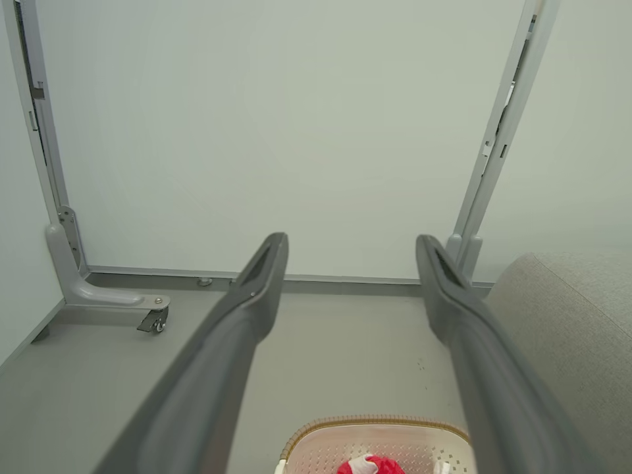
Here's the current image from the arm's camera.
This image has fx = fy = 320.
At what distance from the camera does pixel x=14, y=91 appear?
52.9cm
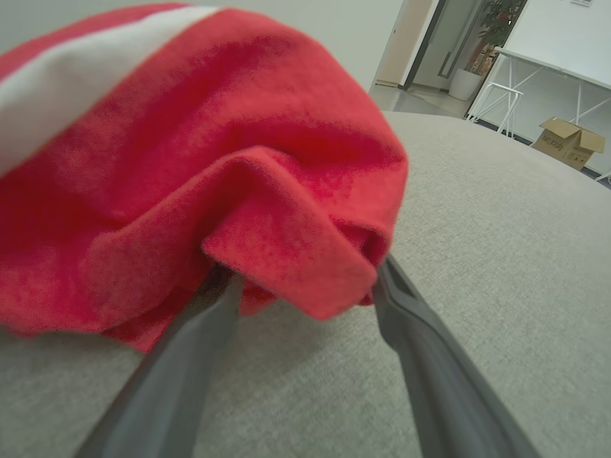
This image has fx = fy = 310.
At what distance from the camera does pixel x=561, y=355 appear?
17.1cm
